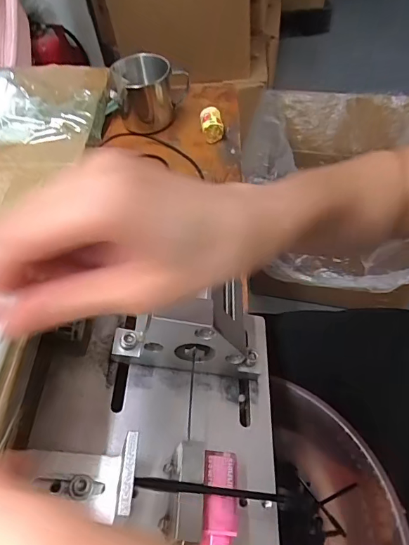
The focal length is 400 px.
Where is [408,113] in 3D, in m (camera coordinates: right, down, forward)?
(0.522, -0.407, 1.028)

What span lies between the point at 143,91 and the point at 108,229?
0.39 meters

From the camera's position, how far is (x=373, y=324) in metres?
0.50

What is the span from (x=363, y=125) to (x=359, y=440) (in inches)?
34.85

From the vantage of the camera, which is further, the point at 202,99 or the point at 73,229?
the point at 202,99

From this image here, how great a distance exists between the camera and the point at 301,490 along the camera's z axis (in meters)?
0.53

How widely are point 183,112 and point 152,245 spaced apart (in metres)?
0.44

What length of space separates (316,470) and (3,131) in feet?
1.68

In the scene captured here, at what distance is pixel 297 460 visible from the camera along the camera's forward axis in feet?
1.79

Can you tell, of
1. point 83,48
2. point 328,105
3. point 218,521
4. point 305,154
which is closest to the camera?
point 218,521

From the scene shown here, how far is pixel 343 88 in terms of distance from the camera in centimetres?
230.4

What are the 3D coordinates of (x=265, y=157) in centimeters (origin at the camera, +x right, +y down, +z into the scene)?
(13.5, -25.5, 89.4)

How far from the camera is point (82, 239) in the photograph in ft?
0.46

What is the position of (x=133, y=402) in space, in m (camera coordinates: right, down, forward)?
(-0.047, 0.087, 0.270)

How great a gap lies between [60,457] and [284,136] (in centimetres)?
97.8

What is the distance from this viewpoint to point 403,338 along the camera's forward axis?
1.586 feet

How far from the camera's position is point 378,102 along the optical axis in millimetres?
1012

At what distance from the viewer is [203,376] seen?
29.3 centimetres

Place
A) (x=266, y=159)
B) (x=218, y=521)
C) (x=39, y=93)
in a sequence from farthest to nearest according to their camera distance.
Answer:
(x=266, y=159) → (x=39, y=93) → (x=218, y=521)

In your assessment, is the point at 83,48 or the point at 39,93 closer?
the point at 39,93

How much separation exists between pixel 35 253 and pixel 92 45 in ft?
6.04

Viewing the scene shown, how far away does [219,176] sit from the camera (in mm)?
463
